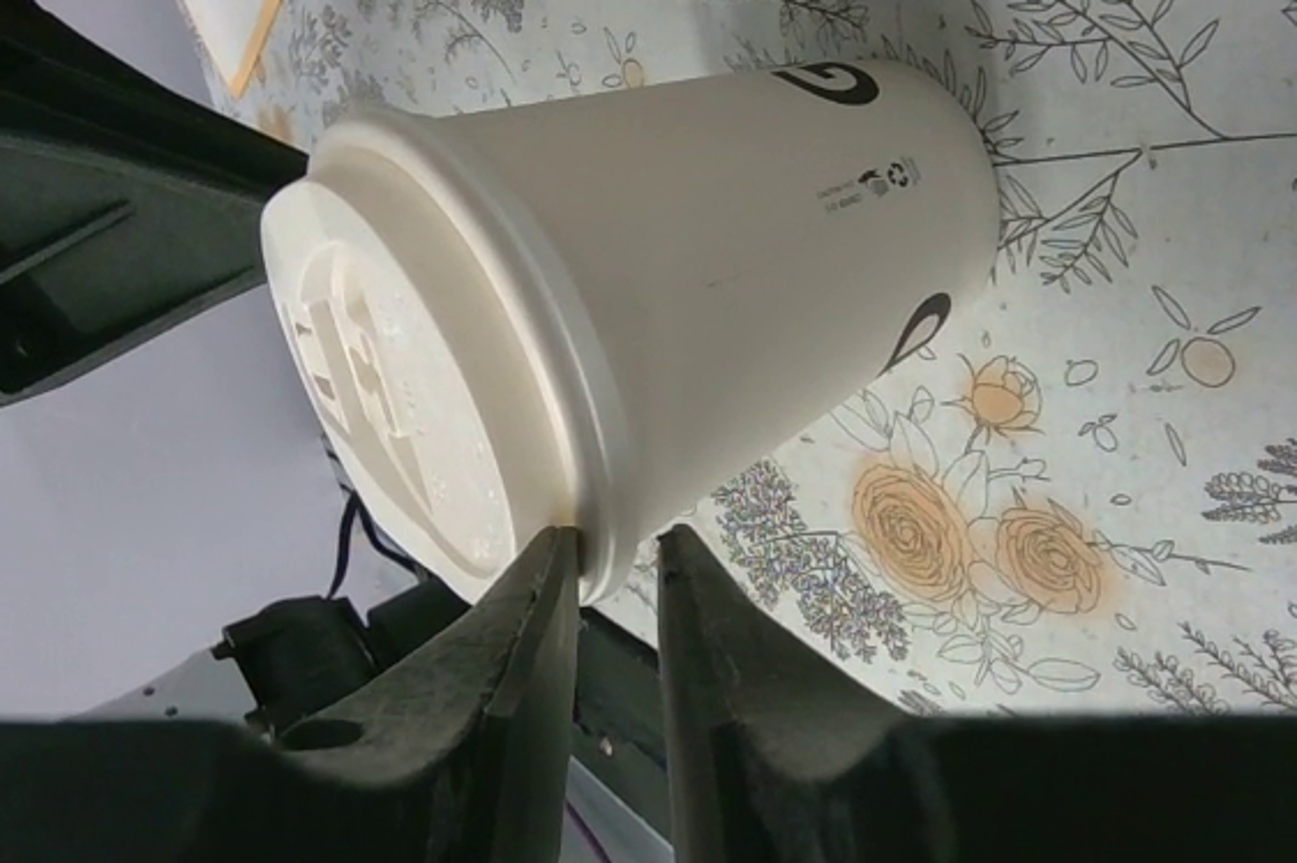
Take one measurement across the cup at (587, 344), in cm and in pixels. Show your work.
Actual span ≈ 12.5 cm
Opposite edges: (304, 373), (951, 307)
Apparent span = sqrt((951 - 304)^2 + (373 - 307)^2) = 650 px
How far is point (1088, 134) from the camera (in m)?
0.177
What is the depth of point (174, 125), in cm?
18.9
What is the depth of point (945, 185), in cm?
18.6
